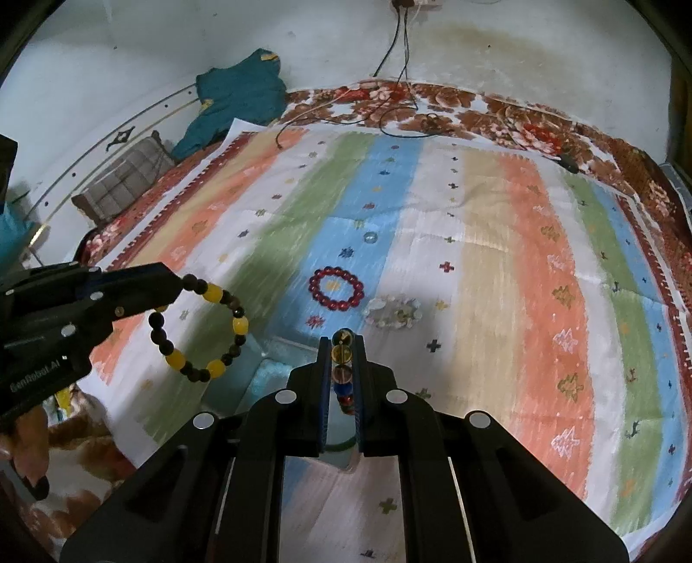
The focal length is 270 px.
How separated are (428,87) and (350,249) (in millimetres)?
797

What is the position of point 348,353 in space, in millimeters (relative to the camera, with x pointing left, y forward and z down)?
(-1, 117, 32)

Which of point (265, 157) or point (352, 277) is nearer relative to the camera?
point (352, 277)

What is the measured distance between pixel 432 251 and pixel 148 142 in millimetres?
982

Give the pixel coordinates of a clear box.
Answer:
(277, 368)

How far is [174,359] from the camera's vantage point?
0.123 metres

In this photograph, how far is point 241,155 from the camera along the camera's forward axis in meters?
0.662

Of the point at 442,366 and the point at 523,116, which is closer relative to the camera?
the point at 442,366

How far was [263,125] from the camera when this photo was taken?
0.783 metres

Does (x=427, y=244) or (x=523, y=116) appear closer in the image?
(x=427, y=244)

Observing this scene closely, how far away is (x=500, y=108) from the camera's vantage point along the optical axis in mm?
628

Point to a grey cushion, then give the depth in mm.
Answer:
(126, 186), 590 mm

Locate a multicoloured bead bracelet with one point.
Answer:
(342,368)

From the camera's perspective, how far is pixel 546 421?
0.198 meters

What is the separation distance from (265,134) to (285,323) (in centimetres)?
69.1

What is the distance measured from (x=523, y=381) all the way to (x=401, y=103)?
34.86 inches

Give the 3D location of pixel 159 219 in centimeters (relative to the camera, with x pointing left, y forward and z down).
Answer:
(45.9, 52.7, -15.6)

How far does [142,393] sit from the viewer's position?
25.6 centimetres

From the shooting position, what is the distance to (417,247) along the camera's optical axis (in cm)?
36.9

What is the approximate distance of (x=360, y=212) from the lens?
1.424 ft
